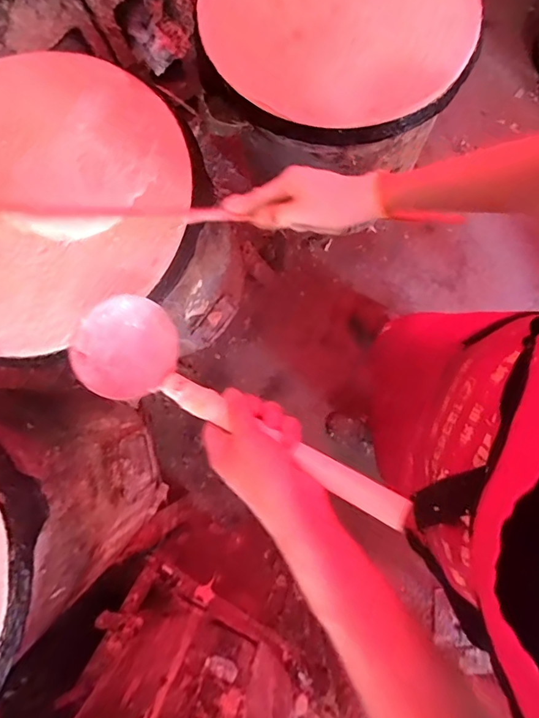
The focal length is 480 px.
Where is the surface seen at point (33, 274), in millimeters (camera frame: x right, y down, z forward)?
(-267, -108, 559)

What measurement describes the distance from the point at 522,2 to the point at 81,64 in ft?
5.006

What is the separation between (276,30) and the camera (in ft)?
1.801

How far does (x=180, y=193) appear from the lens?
1.778 feet

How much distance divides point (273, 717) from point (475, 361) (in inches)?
26.22

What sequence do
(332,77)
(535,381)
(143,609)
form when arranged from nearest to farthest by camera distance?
(535,381) → (332,77) → (143,609)

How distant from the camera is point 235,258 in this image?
2.979 ft

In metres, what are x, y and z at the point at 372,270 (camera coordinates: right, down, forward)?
(0.301, -0.272, 1.325)

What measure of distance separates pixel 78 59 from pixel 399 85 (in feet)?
1.342

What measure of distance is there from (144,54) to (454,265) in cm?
96.7

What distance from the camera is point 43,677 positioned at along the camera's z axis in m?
1.004

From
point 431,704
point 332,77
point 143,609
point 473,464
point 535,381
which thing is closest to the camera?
point 535,381

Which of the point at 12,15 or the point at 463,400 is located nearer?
the point at 463,400

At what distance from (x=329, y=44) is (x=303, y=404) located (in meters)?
0.927

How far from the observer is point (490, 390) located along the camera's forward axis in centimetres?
42.0

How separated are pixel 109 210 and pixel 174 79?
2.496ft

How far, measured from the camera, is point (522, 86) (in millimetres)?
1305

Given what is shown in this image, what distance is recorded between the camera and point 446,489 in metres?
0.432

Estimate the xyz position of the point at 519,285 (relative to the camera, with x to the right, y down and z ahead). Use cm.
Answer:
(72.1, -22.5, 130.3)

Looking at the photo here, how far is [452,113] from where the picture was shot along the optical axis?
1.297 metres

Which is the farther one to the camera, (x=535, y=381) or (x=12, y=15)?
(x=12, y=15)

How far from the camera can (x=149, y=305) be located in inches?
18.83

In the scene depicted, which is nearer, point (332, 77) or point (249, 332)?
point (332, 77)
